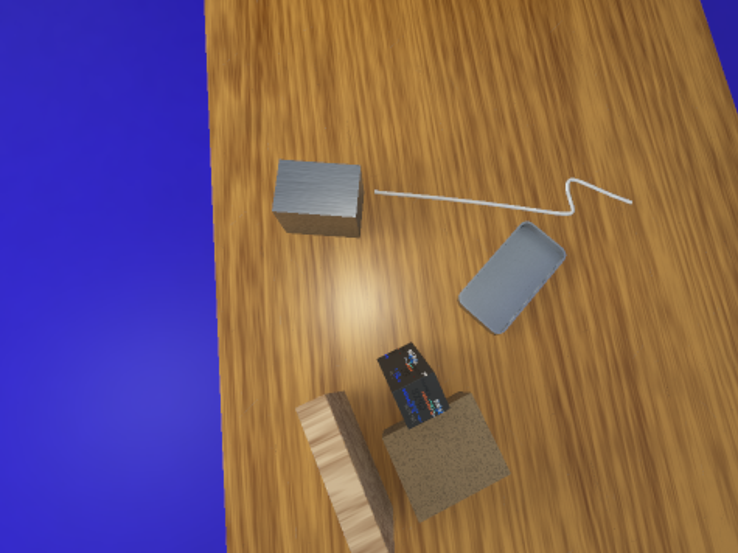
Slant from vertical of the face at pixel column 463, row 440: 90 degrees
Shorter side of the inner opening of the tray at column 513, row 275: 2.7 inches
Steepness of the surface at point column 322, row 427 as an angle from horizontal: 0 degrees
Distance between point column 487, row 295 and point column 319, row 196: 10.1 inches
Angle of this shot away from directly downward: 11 degrees
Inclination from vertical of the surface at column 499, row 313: 89 degrees
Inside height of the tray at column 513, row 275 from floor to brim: 0.7 inches
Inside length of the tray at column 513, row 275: 5.6 inches
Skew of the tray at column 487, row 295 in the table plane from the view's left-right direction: 47 degrees
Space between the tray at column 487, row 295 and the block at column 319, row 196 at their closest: 6.0 inches
